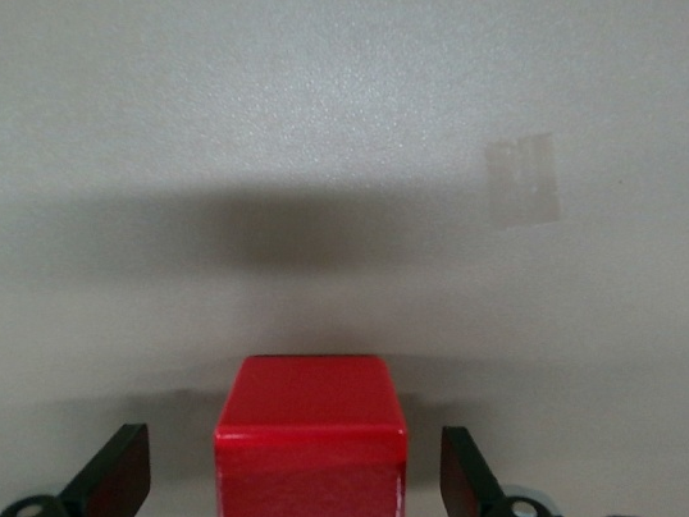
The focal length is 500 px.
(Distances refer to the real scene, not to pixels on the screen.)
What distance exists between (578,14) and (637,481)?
0.538ft

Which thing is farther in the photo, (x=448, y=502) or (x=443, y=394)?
(x=443, y=394)

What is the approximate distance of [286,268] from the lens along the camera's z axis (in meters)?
0.164

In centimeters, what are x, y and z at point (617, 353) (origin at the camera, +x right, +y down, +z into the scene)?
(9.5, 3.3, 17.5)

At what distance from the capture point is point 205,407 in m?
0.171

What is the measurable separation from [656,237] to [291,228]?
12.2 centimetres

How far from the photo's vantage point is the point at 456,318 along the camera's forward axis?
6.68 inches

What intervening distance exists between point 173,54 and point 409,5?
0.074 m

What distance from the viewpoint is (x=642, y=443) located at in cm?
18.2

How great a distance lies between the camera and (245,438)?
12.5cm

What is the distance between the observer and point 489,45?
0.154 metres

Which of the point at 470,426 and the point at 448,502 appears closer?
the point at 448,502

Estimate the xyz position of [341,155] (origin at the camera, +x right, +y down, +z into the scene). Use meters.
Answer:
(-0.001, -0.033, 0.158)

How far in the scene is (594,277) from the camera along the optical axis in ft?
0.557

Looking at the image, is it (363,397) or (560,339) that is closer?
(363,397)

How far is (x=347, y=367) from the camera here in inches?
6.30

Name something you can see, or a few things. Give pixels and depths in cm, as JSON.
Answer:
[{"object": "red block", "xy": [311, 449], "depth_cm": 12.6}]

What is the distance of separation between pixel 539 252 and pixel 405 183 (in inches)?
2.01
